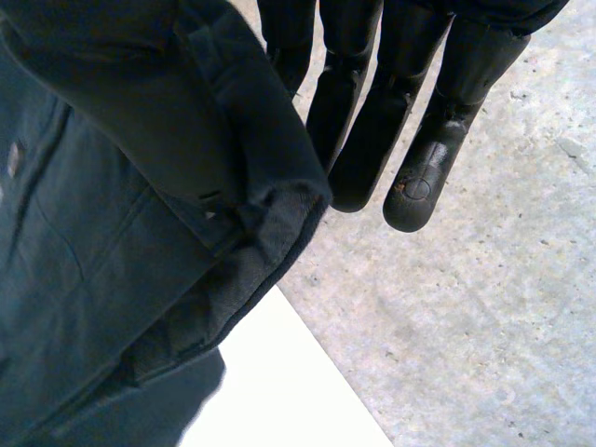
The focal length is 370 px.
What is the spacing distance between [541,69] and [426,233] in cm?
33.0

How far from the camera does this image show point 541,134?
0.608m

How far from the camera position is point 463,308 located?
2.162 ft

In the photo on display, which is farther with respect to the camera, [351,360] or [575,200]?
[351,360]

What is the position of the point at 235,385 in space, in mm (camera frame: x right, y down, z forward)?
(-78, 217, 481)

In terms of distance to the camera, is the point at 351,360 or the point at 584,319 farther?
the point at 351,360

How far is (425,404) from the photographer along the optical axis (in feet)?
2.255

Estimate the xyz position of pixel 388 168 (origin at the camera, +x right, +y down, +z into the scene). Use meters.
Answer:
(0.178, -0.099, 0.696)

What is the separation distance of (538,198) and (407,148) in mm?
234

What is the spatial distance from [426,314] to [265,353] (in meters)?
0.309

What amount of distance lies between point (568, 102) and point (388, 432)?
673mm

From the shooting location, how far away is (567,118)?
59.5 centimetres

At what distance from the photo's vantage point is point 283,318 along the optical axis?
2.325 ft

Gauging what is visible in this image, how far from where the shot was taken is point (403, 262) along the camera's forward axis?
69.2 cm

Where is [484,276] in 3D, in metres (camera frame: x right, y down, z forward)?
(0.336, 0.099, 0.646)

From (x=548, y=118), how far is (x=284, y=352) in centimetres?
59.1

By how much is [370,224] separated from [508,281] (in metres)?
0.259

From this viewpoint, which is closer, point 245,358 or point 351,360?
point 245,358

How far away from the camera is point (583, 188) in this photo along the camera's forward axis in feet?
1.939

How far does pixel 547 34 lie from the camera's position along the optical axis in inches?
23.62

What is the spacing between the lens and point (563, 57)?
23.35 inches
